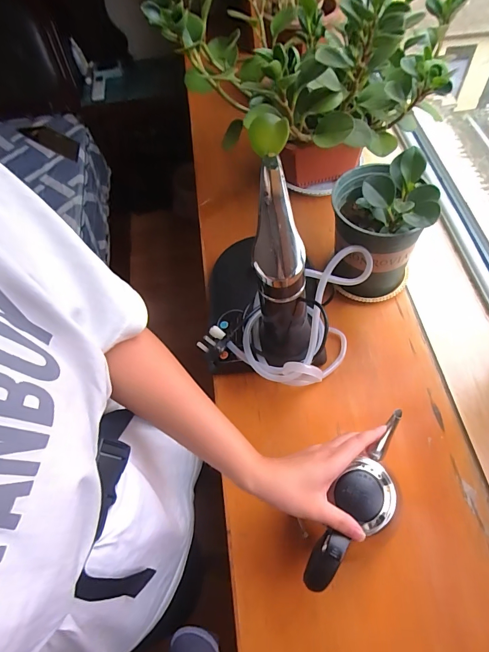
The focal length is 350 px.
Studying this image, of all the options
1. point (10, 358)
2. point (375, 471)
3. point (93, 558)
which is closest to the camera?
point (10, 358)

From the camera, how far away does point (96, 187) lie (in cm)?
174.4

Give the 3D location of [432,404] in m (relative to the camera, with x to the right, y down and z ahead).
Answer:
(0.304, 0.129, 0.506)

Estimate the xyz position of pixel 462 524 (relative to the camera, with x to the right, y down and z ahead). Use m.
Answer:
(0.304, 0.277, 0.418)

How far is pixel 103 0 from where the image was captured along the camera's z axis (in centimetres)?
175.3

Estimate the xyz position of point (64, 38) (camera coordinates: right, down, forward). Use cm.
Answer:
(-73.1, -121.0, 180.1)

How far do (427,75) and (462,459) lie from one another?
558mm

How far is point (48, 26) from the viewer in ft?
5.775

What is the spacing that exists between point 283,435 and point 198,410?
0.220 meters

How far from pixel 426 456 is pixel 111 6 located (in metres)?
2.150

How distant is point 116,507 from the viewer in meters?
0.352

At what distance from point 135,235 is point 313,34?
4.859 feet

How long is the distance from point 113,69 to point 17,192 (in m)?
1.870

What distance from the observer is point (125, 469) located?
368mm

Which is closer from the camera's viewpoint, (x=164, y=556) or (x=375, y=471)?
(x=375, y=471)

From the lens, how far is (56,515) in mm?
248

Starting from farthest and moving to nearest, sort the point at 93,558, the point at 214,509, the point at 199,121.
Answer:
1. the point at 214,509
2. the point at 199,121
3. the point at 93,558

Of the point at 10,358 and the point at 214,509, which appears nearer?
the point at 10,358

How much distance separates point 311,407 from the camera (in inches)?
21.36

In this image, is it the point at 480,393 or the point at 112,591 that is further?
the point at 480,393

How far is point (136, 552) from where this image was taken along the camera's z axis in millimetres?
367

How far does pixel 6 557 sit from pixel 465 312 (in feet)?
2.226

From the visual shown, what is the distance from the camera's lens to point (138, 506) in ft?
1.212
